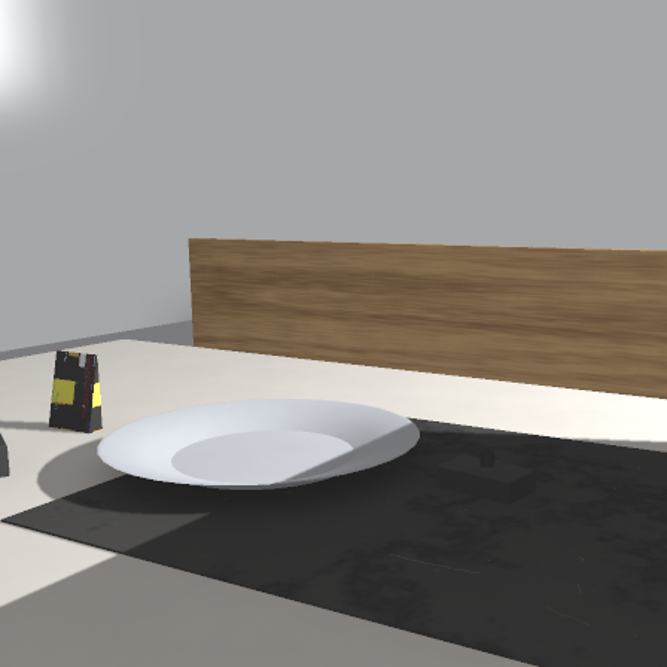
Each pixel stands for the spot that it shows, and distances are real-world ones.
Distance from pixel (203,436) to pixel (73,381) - 15 cm
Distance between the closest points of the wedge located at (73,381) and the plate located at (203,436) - 7 cm
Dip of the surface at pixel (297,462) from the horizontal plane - 0 deg
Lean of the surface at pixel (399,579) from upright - 90 deg
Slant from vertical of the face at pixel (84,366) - 13 deg
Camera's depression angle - 9 deg
